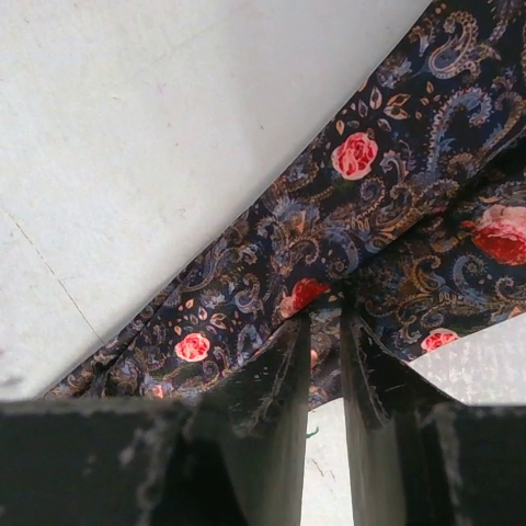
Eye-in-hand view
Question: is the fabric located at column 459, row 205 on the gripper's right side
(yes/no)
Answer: yes

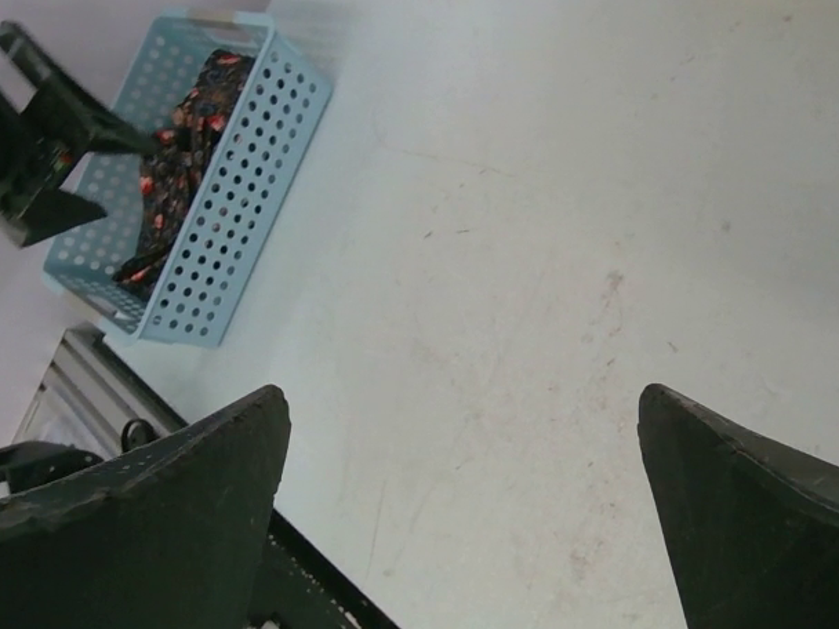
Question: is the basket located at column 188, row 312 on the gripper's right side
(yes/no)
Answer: no

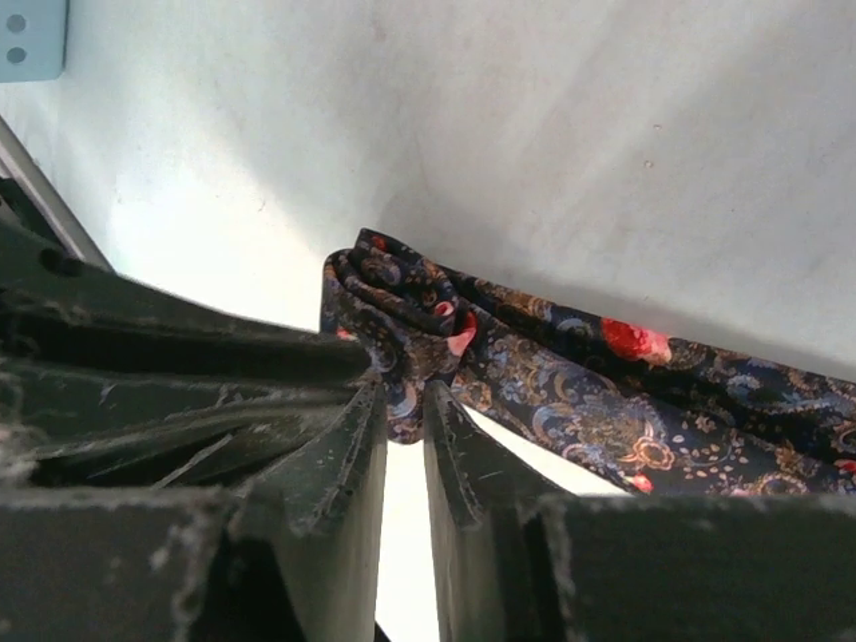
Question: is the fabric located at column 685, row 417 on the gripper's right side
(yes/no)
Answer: yes

